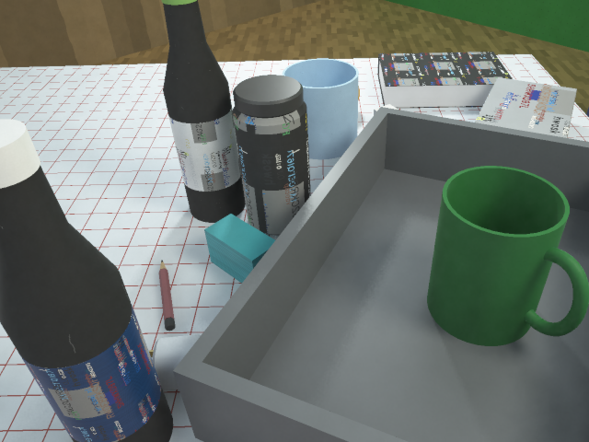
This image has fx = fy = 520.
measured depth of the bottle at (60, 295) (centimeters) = 25
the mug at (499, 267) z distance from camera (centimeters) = 35
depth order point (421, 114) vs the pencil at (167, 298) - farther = point (421, 114)
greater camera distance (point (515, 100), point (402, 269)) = point (515, 100)
